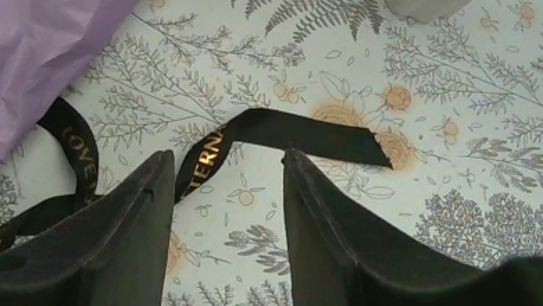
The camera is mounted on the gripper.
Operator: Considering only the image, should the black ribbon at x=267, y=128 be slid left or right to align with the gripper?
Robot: left
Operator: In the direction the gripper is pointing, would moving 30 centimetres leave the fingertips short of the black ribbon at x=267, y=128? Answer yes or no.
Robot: no
